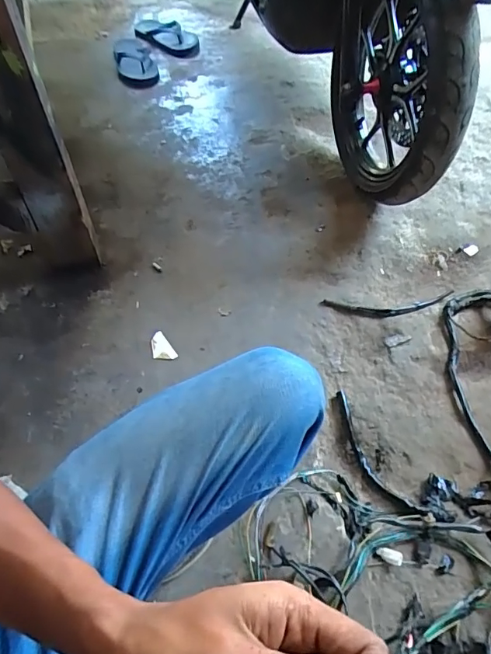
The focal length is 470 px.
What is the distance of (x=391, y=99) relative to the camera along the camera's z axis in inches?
37.74

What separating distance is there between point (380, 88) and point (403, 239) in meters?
0.328

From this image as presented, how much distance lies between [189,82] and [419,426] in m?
1.240

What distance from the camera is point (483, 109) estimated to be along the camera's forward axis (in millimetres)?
1337

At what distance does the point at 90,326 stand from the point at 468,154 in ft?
3.464

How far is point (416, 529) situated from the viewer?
0.711 m

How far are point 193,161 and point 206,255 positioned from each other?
1.094ft

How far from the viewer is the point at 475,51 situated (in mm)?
759

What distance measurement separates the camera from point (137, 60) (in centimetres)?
150.7

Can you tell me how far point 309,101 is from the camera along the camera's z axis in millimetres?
1397

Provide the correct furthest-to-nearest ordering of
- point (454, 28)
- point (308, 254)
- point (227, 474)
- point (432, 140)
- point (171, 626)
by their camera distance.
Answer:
1. point (308, 254)
2. point (432, 140)
3. point (454, 28)
4. point (227, 474)
5. point (171, 626)

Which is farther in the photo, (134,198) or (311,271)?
(134,198)

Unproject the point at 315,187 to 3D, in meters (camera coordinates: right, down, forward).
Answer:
(0.174, -0.350, 1.176)

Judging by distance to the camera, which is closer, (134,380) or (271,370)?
(271,370)

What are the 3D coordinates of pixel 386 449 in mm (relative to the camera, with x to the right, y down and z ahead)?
(242, 210, 806)

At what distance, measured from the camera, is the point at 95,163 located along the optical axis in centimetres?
124.4

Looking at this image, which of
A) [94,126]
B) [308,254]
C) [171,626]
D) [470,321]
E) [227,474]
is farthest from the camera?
[94,126]

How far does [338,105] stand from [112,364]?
747 mm

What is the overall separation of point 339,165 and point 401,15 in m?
0.353

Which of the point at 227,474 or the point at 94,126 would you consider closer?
the point at 227,474

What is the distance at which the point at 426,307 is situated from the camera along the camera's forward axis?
3.195 ft

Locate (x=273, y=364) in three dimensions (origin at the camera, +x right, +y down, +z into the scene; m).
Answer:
(0.027, 0.036, 0.451)

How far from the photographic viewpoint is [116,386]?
2.835ft
